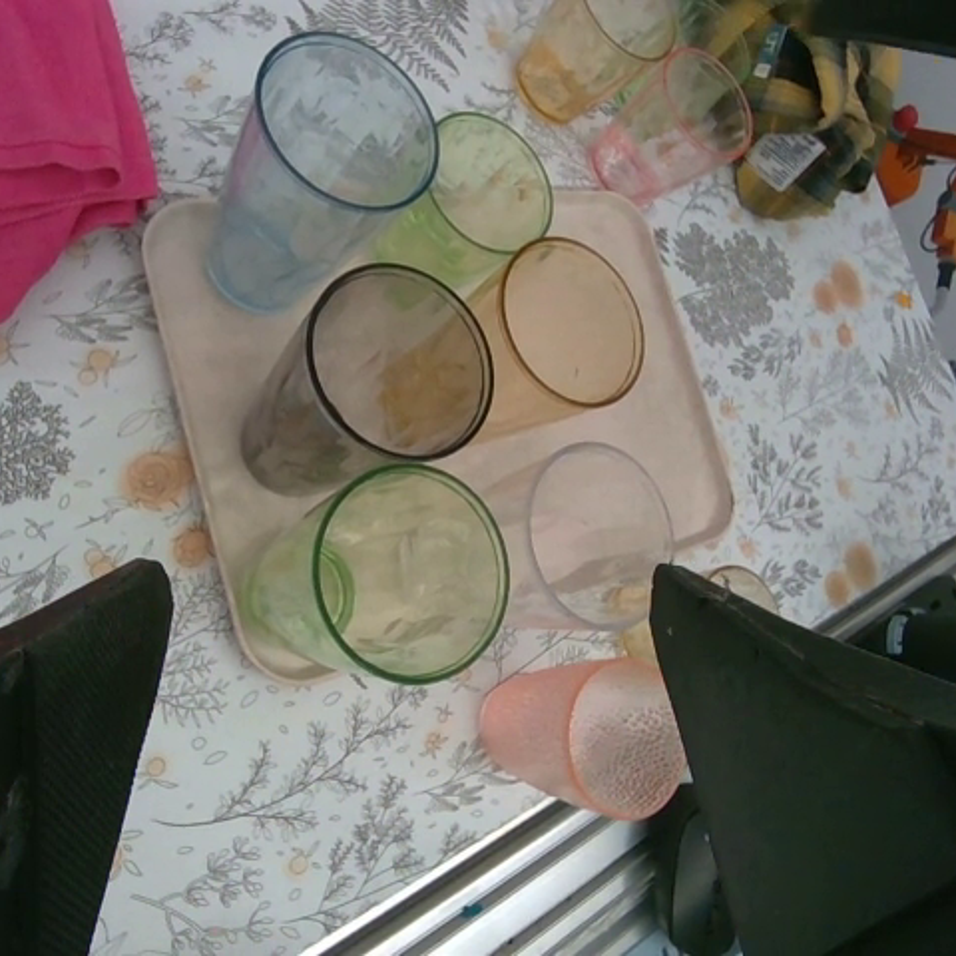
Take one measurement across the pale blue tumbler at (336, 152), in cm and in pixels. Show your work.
True size ≈ 13.0 cm
Edges: (289, 304), (370, 48)
Apparent size = √((370 - 289)² + (304 - 48)²) = 269 px
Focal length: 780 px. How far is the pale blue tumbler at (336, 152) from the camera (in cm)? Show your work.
Depth = focal length · true size / apparent size = 780 · 13.0 / 269 = 37.7 cm
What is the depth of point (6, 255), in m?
0.363
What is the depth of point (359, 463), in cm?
31.2
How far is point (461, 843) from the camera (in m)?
0.434
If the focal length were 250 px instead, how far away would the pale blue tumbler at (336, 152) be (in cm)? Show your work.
Depth = focal length · true size / apparent size = 250 · 13.0 / 269 = 12.1 cm
